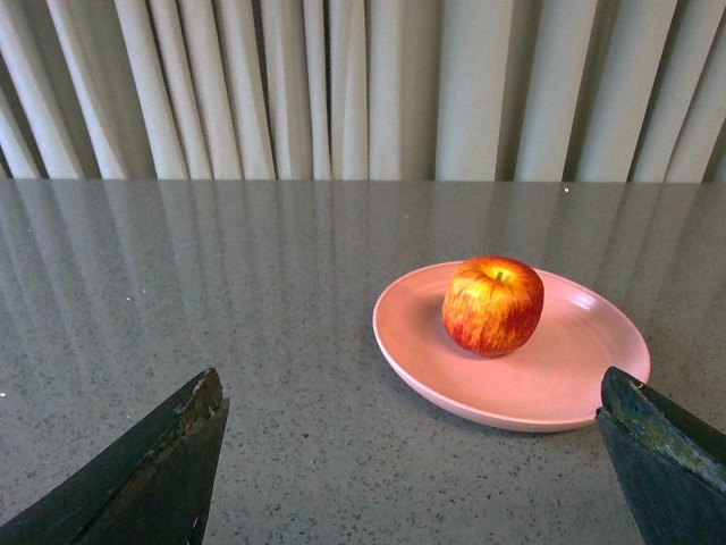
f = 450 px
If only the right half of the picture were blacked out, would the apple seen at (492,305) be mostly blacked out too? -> yes
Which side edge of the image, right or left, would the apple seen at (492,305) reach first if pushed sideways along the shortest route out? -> right
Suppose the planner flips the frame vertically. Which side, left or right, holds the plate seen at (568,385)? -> right
